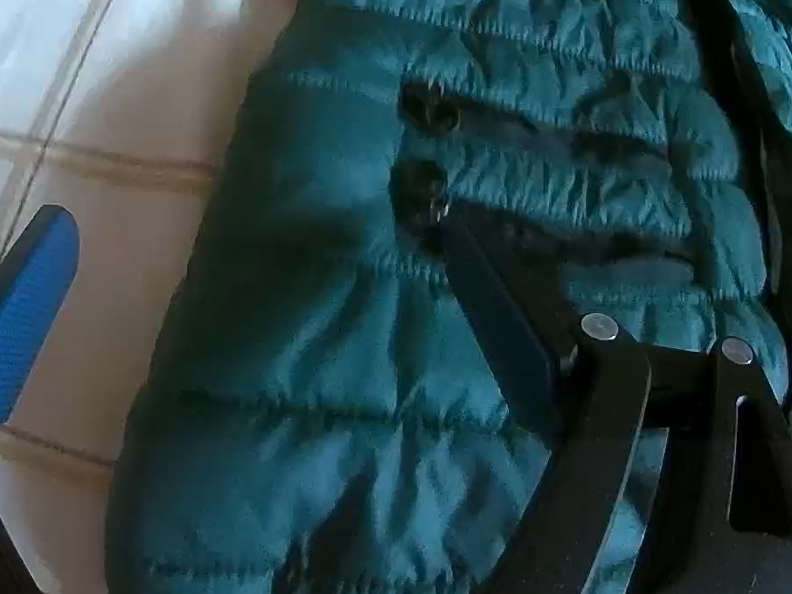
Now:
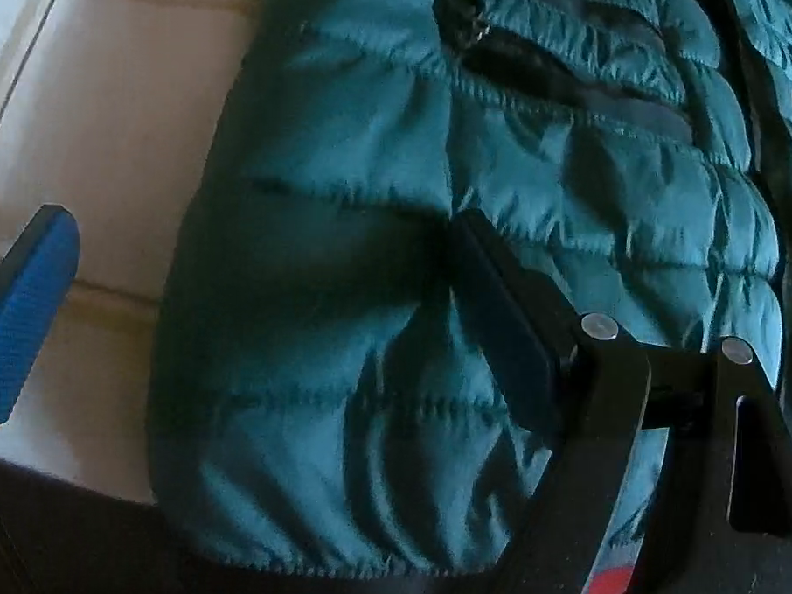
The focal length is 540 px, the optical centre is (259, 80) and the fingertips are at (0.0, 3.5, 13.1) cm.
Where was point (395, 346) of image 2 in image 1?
[322, 528]
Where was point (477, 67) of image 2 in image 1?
[437, 247]
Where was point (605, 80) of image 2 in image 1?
[593, 230]
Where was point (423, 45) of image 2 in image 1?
[371, 235]
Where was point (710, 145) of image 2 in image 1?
[714, 279]
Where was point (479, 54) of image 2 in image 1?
[439, 233]
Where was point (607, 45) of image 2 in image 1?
[599, 188]
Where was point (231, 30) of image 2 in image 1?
[192, 213]
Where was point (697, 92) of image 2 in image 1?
[703, 220]
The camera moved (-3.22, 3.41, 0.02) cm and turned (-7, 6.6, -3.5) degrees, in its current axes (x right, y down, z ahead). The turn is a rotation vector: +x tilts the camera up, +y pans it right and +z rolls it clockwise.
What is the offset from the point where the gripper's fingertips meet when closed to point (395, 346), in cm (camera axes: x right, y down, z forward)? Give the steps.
In image 1: (322, 528)
Lens distortion: significant, but it mostly cancels in the depth
Corrected for the turn = (322, 528) rotated by (7, -6.6, 3.5) degrees = (234, 426)
Shift in x = 234 - 395 = -161 px
Pixels from centre = 234 - 259 = -25 px
Depth = (focal length × move right - pixels from centre × move ahead) / shift = (540 × (-3.22) - (-25) × 0.02) / (-161) = (-1738.8 - (-0.5)) / (-161) = -1738.3 / (-161) = 10.8 cm
Right of the camera ≈ 3.1 cm
Down from the camera ≈ 6.0 cm
Offset = (right, down, depth) - fingertips = (3.1, 6.0, 10.8) - (0.0, 3.5, 13.1) = (3.1, 2.5, -2.3) cm
Between the fingers? maybe
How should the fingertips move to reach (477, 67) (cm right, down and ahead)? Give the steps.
In image 1: (437, 247)
Lens distortion: significant, but it mostly cancels in the depth
Corrected for the turn = (437, 247) rotated by (7, -6.6, 3.5) degrees = (358, 181)
Shift in x = 358 - 477 = -119 px
Pixels from centre = 358 - 259 = 99 px
Depth = (focal length × move right - pixels from centre × move ahead) / shift = (540 × (-3.22) - 99 × 0.02) / (-119) = (-1738.8 - 1.98) / (-119) = -1740.78 / (-119) = 14.6 cm
Right of the camera ≈ 6.3 cm
Down from the camera ≈ -0.4 cm
Offset = (right, down, depth) - fingertips = (6.3, -0.4, 14.6) - (0.0, 3.5, 13.1) = (6.3, -3.9, 1.5) cm
Between the fingers? no
